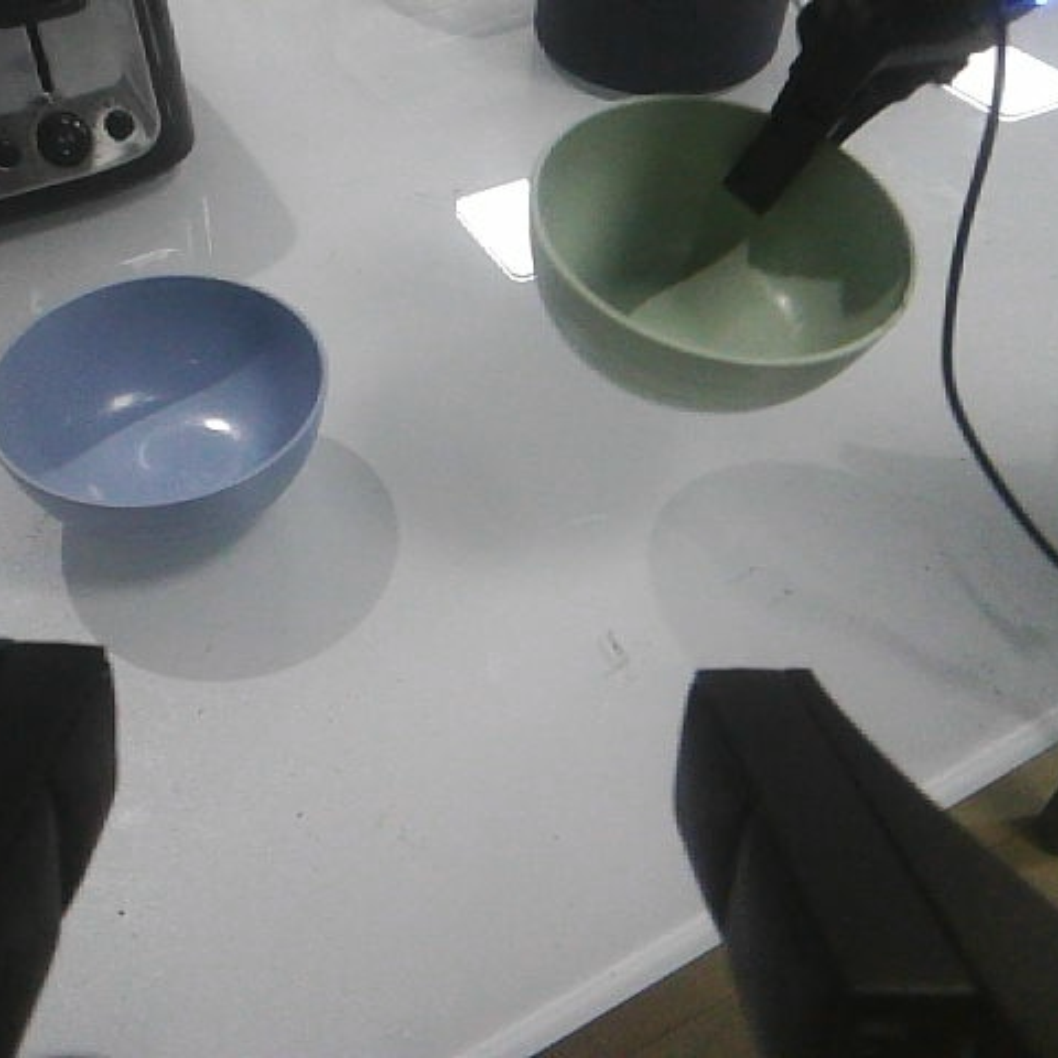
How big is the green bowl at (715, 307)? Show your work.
Physical size ~ 12.9 cm
Edge pixels: (534, 253), (911, 253)
Apparent size = 911 - 534 = 377 px
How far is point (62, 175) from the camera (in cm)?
57.1
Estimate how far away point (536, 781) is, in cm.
37.7
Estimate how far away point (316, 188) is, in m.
0.622
